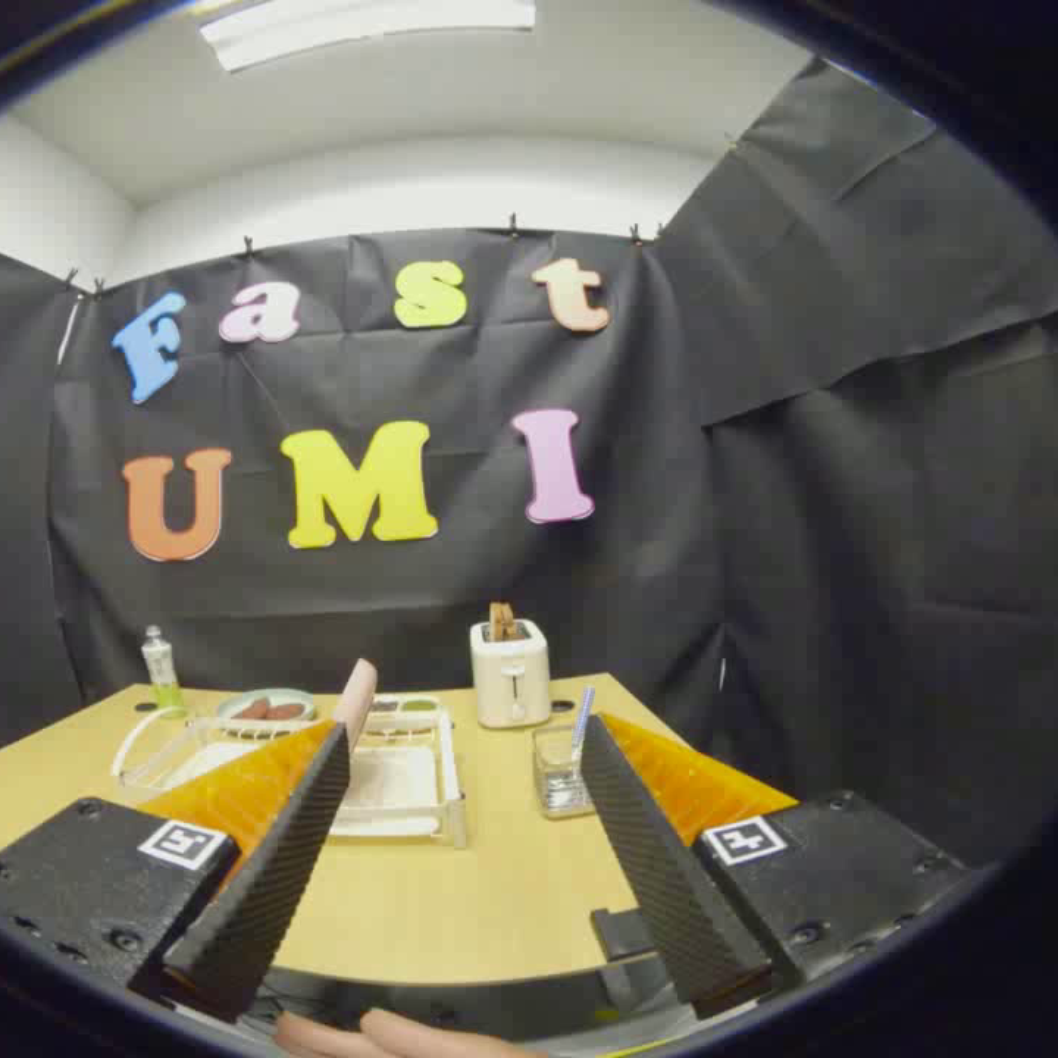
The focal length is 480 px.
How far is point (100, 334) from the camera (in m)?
0.964
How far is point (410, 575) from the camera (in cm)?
106.8
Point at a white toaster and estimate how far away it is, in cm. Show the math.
Location: (509, 673)
Edge pixels: (472, 669), (548, 662)
Apparent span = √((548 − 472)² + (669 − 662)²) = 76 px
True span ≈ 12.1 cm
Distance = focal length × true span / apparent span = 480 × 12.1 / 76 = 76.4 cm
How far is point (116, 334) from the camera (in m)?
0.974
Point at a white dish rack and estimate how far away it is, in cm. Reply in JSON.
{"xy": [396, 786], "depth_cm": 52.8}
